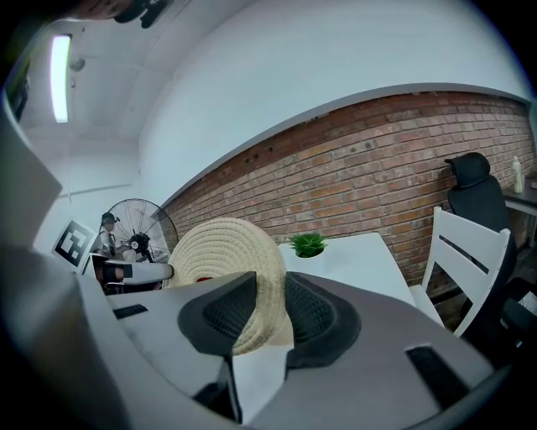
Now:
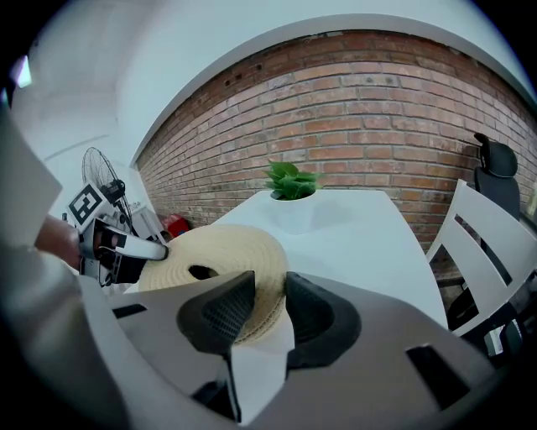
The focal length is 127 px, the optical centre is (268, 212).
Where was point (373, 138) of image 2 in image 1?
[362, 194]
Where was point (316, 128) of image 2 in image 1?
[318, 195]
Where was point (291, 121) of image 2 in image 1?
[299, 191]
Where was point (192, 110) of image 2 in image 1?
[217, 179]
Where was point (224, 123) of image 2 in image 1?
[246, 192]
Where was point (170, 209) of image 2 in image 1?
hidden
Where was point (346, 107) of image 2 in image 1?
[338, 175]
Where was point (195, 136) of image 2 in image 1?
[220, 200]
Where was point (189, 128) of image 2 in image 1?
[215, 193]
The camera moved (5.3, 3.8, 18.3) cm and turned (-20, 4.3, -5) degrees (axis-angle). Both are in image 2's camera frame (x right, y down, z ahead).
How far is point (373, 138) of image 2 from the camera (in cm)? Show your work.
Same point in image 1: (362, 194)
Lens distortion: too large to triangulate
Depth ≈ 37.3 cm
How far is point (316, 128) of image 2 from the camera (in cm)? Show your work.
Same point in image 1: (318, 195)
Lens distortion: too large to triangulate
Depth ≈ 45.5 cm
